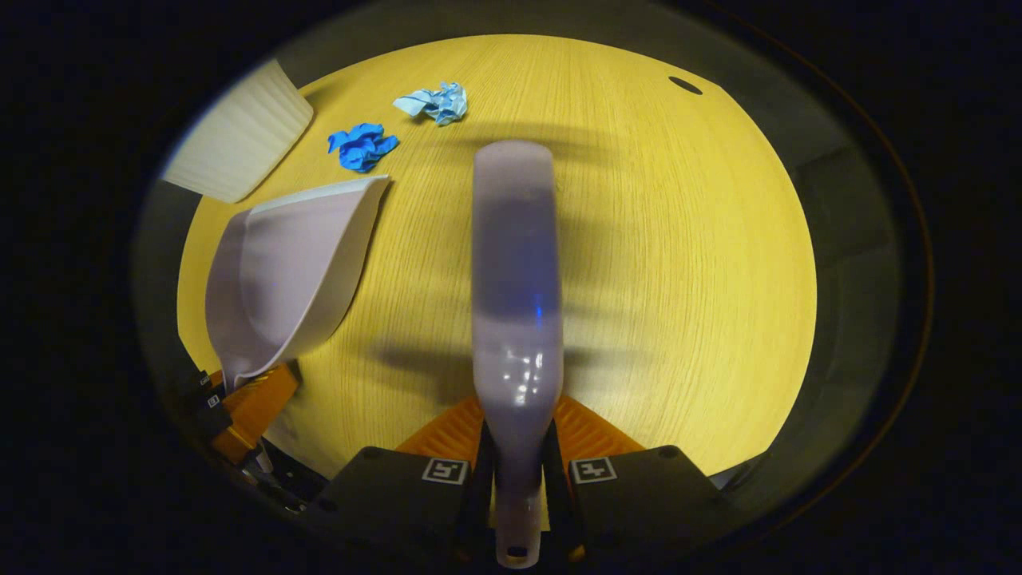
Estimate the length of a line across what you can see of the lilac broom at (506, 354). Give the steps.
Physical size ≈ 3.5 cm
Edge pixels: (472, 356), (562, 353)
Apparent size = sqrt((562 - 472)^2 + (356 - 353)^2) = 90 px
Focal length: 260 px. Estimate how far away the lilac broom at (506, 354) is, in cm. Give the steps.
Depth = focal length * physical size / apparent size = 260 * 3.5 / 90 = 10.1 cm
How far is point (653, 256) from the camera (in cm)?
13.9
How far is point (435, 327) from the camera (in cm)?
14.1
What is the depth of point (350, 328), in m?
0.14
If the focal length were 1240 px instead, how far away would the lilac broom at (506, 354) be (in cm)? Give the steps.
Depth = focal length * physical size / apparent size = 1240 * 3.5 / 90 = 48.2 cm
